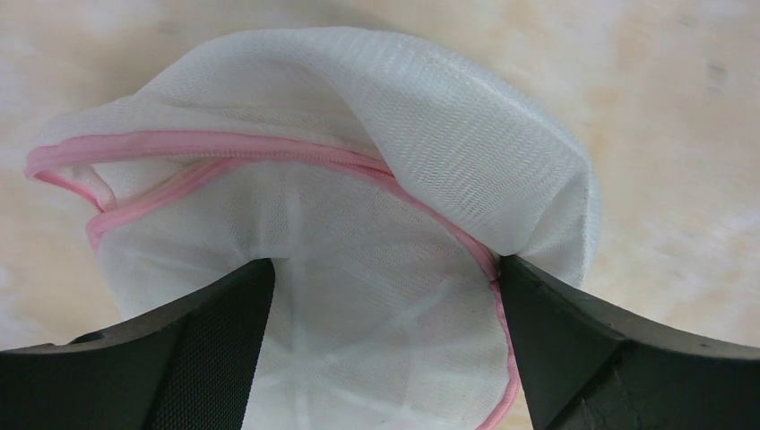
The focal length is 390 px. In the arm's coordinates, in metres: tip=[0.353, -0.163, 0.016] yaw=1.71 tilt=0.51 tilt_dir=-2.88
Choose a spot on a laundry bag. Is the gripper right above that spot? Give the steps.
Laundry bag: pixel (325, 150)
Spot straight below the gripper: (386, 265)
Error right in the image ≈ -0.021 m
Error up in the image ≈ 0.045 m
Image right, in the arm's axes = (cos(yaw), sin(yaw)) = (cos(1.71), sin(1.71)) = (-0.139, 0.990)
Image up, in the arm's axes = (-sin(yaw), cos(yaw)) = (-0.990, -0.139)
Move = error right × image right + error up × image up = -0.021 × (-0.139, 0.990) + 0.045 × (-0.990, -0.139) = (-0.042, -0.027) m
New position = tip + move = (0.353, -0.163) + (-0.042, -0.027) = (0.311, -0.190) m
Distance to move = √((-0.042)² + (-0.027)²) = 0.050 m
Lined up (within 0.02 m)? 0.050 ≥ 0.02, so no
